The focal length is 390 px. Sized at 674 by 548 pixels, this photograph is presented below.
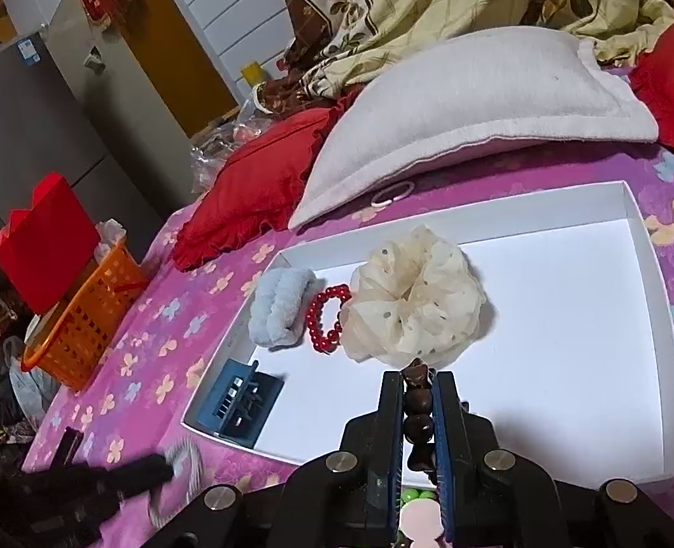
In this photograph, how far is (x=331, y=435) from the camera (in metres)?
0.24

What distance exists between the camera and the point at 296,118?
619mm

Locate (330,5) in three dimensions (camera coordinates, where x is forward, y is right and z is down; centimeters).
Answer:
(85.7, -5.0, -70.1)

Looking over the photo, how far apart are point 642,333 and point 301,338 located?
0.865 feet

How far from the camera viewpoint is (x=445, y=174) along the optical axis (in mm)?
419

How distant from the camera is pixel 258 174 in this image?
0.58 m

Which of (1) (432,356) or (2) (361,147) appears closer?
(1) (432,356)

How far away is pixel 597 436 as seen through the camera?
0.15 metres

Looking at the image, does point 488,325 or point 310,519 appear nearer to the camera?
point 310,519

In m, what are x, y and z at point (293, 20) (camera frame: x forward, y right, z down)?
(0.854, -0.141, -0.644)

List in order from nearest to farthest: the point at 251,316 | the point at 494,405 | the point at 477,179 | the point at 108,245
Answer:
1. the point at 494,405
2. the point at 251,316
3. the point at 477,179
4. the point at 108,245

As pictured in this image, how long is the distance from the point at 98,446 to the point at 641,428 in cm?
57.2

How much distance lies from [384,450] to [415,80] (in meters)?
0.42

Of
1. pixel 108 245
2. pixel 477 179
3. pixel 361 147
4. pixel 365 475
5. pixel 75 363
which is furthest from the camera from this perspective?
pixel 108 245

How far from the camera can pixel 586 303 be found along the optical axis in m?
0.21

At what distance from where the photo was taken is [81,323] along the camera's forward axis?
0.58 m

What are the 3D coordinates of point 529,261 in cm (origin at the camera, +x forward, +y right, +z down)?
(25.9, 13.8, -0.9)

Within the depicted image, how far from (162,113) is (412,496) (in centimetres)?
172.0

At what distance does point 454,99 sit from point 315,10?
0.73 m

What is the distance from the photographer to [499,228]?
29.1cm

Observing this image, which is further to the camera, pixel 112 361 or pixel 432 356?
pixel 112 361

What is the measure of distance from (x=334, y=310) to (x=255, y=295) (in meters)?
0.09

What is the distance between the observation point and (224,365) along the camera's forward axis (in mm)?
319
